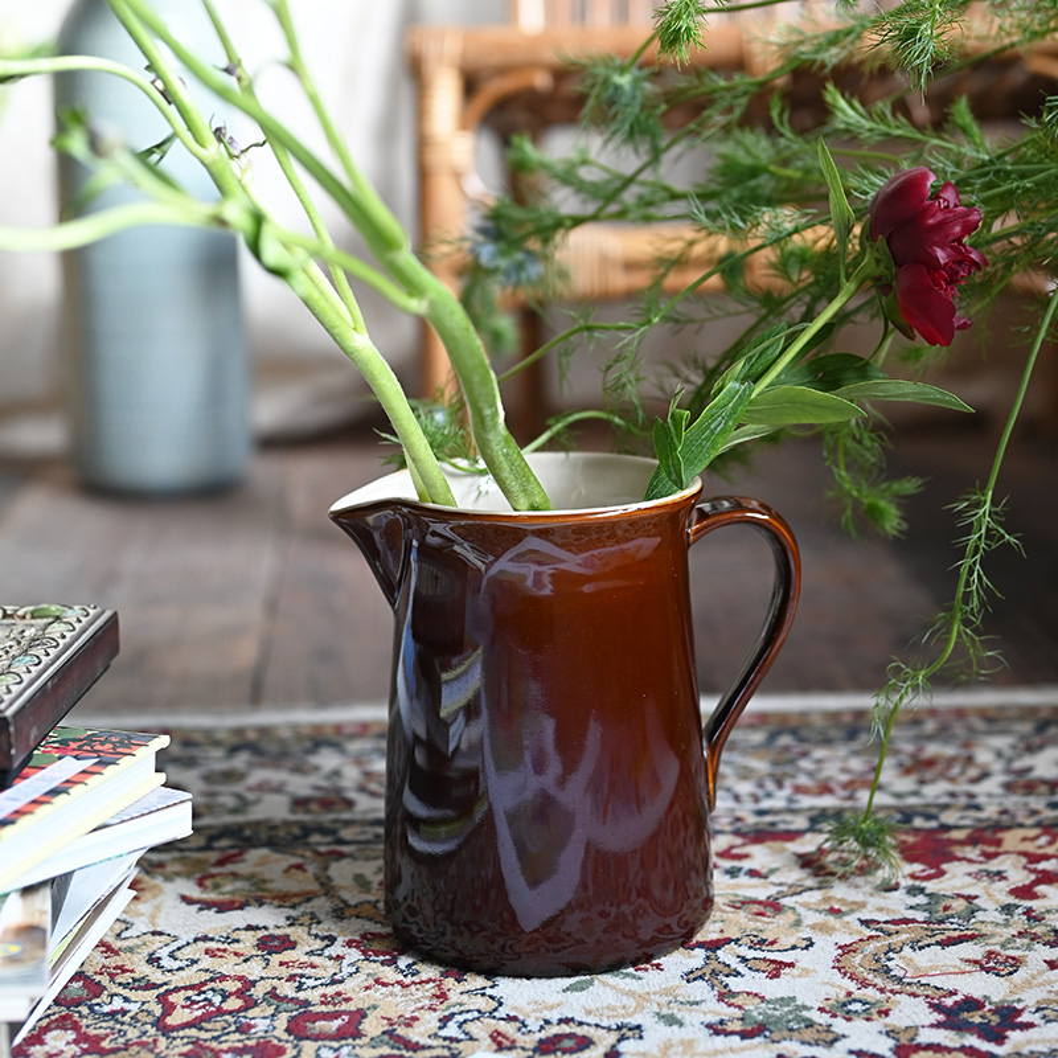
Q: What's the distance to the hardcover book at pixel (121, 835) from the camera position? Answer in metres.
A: 0.861 m
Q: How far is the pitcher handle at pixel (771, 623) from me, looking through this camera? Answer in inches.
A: 36.6 in
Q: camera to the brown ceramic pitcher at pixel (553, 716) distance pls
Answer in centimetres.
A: 85.6 cm
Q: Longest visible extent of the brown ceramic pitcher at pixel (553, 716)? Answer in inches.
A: 8.1 in
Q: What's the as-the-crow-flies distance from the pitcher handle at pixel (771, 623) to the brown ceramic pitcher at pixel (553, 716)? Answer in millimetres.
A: 124 mm
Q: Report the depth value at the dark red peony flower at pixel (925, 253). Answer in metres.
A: 0.844 m
